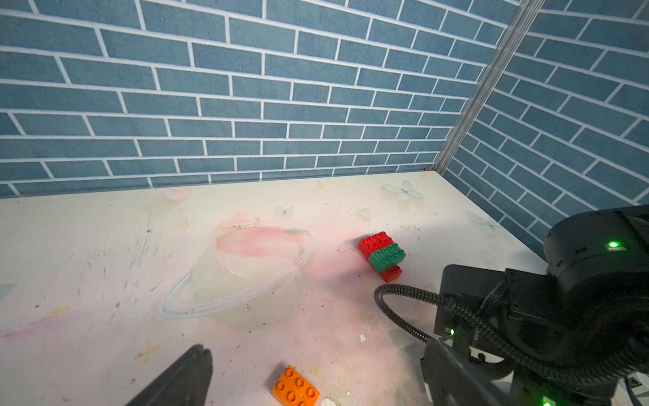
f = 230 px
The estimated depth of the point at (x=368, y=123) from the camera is 0.61 meters.
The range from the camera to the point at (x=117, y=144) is 0.44 meters.
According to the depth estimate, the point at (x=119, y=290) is 0.33 meters from the camera.
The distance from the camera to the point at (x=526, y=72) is 0.57 meters.
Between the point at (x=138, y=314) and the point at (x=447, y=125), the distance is 0.86 meters.
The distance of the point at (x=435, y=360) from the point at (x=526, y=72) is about 0.79 meters.
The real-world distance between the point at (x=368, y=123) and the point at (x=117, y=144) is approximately 0.56 meters.
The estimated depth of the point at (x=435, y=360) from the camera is 0.08 meters.
